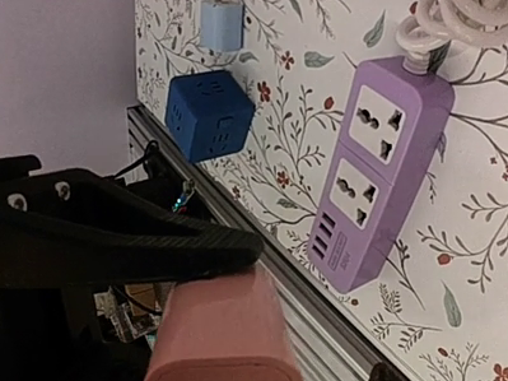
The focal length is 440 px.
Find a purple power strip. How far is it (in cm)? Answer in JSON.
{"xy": [397, 111], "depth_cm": 21.5}
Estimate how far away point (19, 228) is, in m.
0.088
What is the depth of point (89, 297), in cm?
15.1
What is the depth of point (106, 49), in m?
0.670
